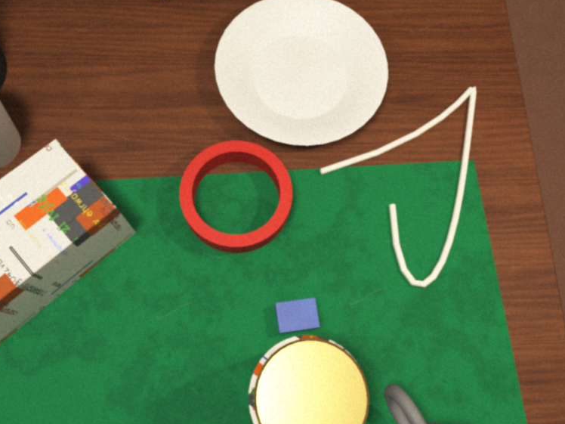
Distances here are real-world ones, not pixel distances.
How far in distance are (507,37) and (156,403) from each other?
487 millimetres

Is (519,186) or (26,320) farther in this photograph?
(519,186)

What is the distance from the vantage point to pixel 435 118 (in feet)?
1.669

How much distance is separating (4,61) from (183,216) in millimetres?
230

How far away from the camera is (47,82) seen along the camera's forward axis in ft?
1.650

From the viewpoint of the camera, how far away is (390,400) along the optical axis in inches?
15.92

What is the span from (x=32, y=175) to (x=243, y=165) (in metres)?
0.178

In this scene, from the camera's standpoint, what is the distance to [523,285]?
47.1cm

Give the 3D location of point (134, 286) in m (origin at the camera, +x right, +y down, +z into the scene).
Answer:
(-0.125, 0.063, 0.450)

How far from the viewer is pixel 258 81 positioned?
1.679ft

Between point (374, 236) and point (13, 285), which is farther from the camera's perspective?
point (374, 236)

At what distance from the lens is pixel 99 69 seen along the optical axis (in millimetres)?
510

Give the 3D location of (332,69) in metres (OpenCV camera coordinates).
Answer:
(0.049, -0.140, 0.520)

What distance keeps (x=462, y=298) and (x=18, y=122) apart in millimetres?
432

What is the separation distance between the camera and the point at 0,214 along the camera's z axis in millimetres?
388

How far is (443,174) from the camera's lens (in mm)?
497

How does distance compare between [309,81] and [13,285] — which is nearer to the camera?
[13,285]
